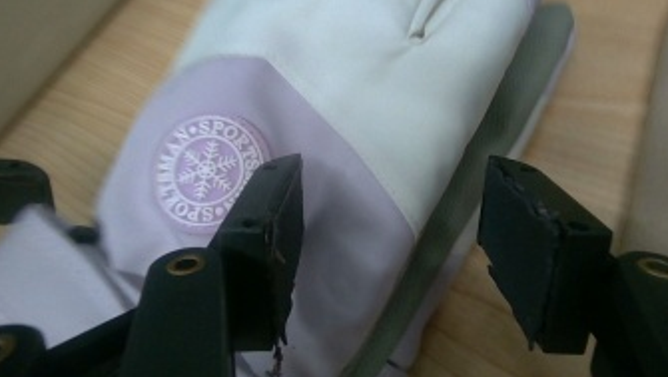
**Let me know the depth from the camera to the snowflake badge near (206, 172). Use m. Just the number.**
0.099

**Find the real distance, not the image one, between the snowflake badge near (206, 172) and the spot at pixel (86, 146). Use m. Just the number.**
0.175

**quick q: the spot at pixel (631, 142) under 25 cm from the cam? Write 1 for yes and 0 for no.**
1

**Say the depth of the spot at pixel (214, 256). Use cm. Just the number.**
7.0

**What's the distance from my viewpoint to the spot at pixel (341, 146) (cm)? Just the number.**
9.9

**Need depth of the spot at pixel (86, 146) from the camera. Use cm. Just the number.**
23.8

